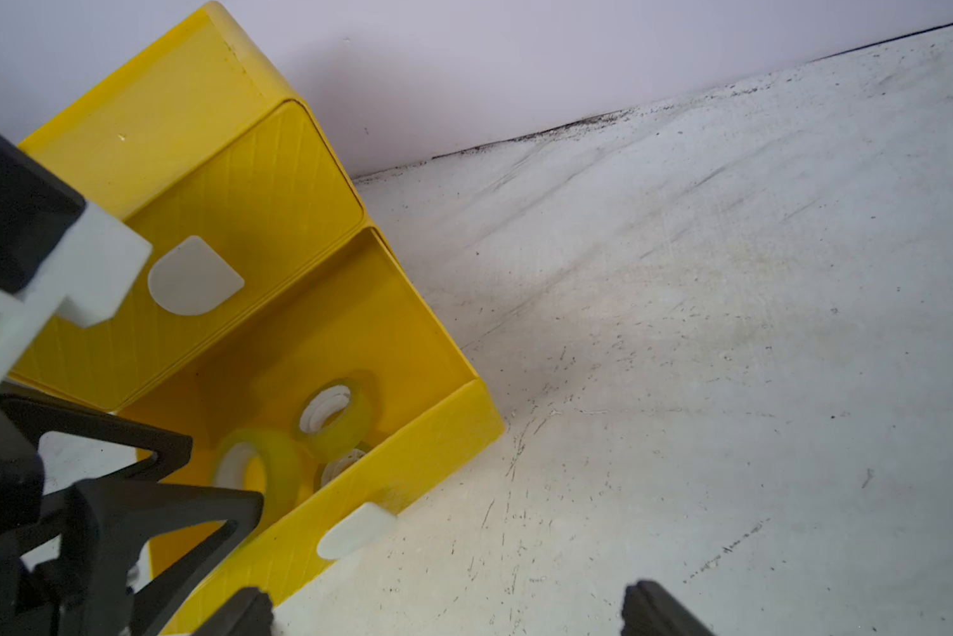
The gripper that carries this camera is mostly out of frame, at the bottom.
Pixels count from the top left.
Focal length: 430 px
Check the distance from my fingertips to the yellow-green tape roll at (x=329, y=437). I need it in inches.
6 in.
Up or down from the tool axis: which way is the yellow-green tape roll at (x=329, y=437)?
Down.
